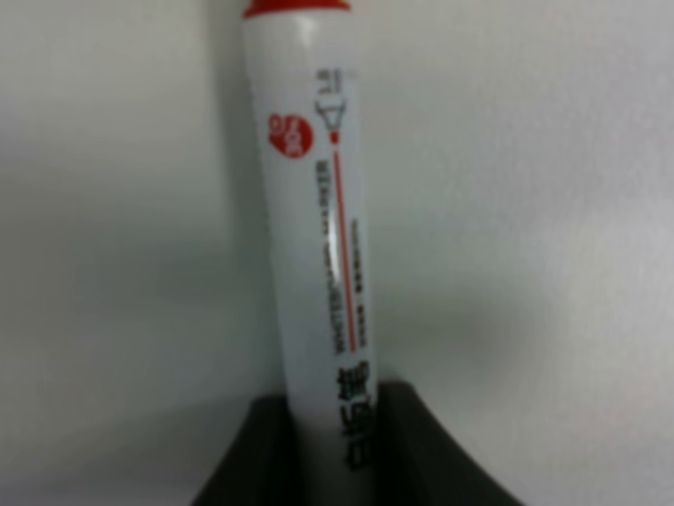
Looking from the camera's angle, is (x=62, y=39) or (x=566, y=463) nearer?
(x=62, y=39)

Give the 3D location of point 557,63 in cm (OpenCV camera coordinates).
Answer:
(3.5, -3.1, 10.4)

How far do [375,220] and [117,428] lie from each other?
6.0 cm

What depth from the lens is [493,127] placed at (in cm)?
10.6

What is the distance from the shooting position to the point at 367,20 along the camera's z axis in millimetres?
100

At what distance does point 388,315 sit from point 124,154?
5.2 centimetres

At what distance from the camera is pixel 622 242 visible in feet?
0.368

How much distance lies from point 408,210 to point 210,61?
0.131ft

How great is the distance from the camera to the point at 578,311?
0.115 m

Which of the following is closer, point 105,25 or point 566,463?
point 105,25

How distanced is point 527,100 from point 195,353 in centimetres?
7.1

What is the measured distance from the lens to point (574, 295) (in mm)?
114

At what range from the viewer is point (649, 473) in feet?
0.406

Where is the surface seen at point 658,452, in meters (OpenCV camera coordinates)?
(0.060, 0.037, 0.123)

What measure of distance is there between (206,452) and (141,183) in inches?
1.97

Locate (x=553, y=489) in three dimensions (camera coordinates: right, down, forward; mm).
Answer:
(40, 44, 123)

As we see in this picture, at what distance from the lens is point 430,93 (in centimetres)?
10.4

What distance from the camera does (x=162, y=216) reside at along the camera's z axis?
107 mm

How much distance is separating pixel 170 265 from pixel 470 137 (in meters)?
0.055

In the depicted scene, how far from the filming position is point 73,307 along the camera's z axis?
0.357 ft
